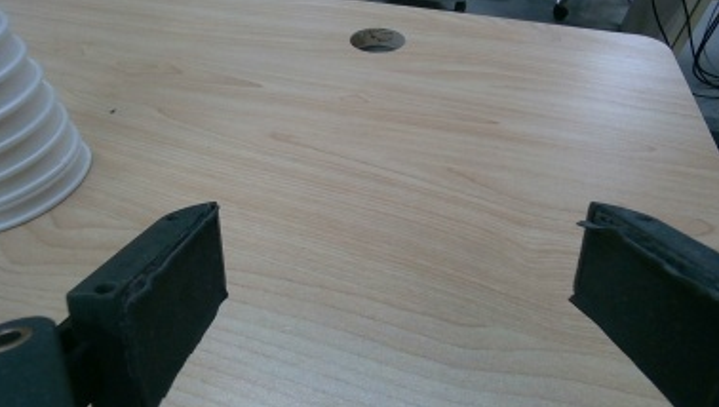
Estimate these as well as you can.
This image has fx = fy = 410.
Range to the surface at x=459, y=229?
215 mm
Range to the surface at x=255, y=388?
162 mm
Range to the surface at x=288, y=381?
164 mm
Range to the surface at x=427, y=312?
183 mm
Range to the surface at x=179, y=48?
359 mm
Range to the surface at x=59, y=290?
193 mm
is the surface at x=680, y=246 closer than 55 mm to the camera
No
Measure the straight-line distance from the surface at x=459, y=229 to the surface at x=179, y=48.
295 mm
